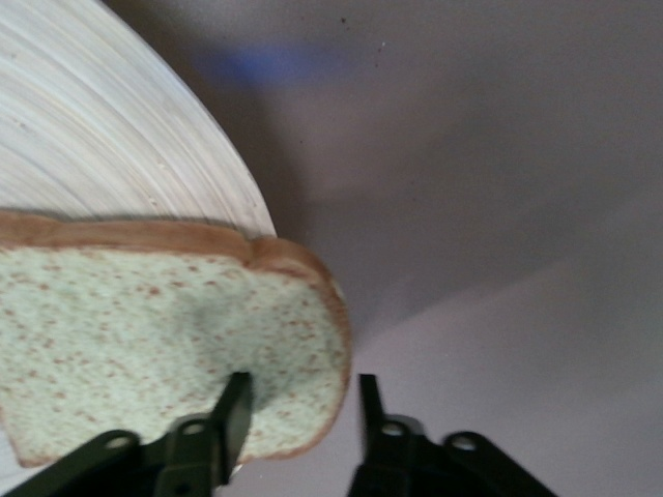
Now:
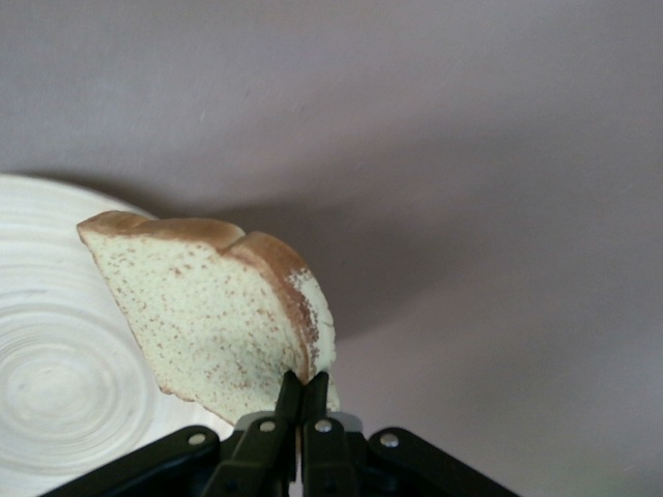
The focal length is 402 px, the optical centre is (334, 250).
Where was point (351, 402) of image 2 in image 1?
[406, 281]
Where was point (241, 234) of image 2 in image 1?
moved
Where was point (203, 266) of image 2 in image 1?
moved
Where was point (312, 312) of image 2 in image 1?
moved
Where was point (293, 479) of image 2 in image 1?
on the gripper
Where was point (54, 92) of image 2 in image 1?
out of view
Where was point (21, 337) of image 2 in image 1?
out of view
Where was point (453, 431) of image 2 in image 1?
[572, 303]
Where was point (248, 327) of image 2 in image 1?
moved
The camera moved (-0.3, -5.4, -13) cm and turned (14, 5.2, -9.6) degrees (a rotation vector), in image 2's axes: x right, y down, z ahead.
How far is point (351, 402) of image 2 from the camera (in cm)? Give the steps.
Same point in image 1: (406, 281)
Lens distortion: small
Without the rotation = (406, 281) rotated by (-14, -5.2, 9.6) degrees = (357, 392)
Shift in y = 392 - 402 = -10 px
Pixels from centre = 392 - 250 = 142 px
Depth = (focal length · move down - pixels from centre · move ahead) / shift = (402 · (-5.4) - 142 · (-13)) / (-10) = (-2170.8 - (-1846)) / (-10) = -324.8 / (-10) = 32.5 cm
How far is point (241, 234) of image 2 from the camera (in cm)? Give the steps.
Same point in image 1: it moved, so can't triangulate
Depth ≈ 15.5 cm
